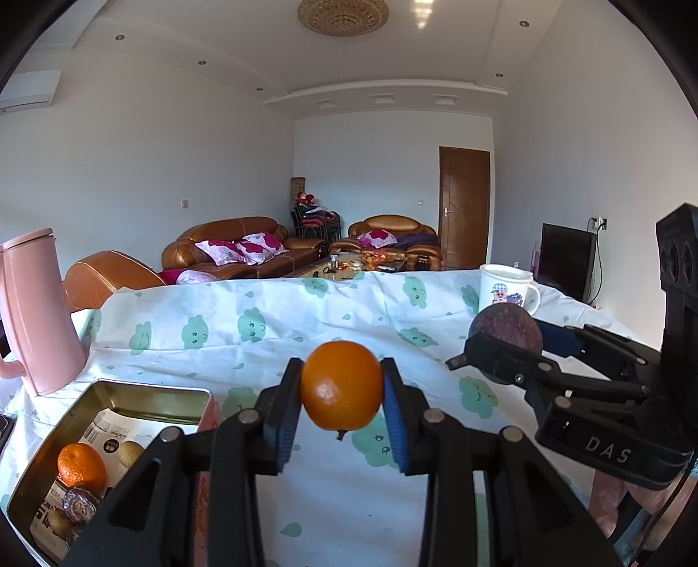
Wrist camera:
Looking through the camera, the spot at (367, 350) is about 0.1 meters away.
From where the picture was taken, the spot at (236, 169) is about 3.1 meters away.
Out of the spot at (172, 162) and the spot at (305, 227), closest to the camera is the spot at (172, 162).
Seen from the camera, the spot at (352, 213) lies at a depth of 4.4 meters.
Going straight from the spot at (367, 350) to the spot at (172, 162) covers 3.1 meters.
